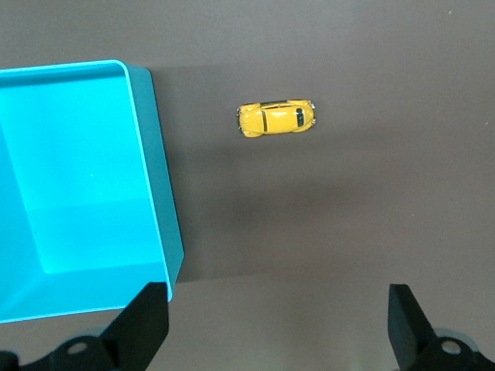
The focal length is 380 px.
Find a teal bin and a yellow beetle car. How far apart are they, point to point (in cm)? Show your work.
Teal bin: at (84, 223), depth: about 57.1 cm
Yellow beetle car: at (282, 117), depth: about 51.9 cm
Difference across the image: about 34.6 cm
Depth difference = 57.1 - 51.9 = 5.2 cm
Distance = sqrt(difference across the image^2 + depth difference^2) = sqrt(34.6^2 + 5.2^2) = 35.0 cm
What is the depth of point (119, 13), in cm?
50.2
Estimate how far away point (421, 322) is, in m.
0.119
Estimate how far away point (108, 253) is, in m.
0.585
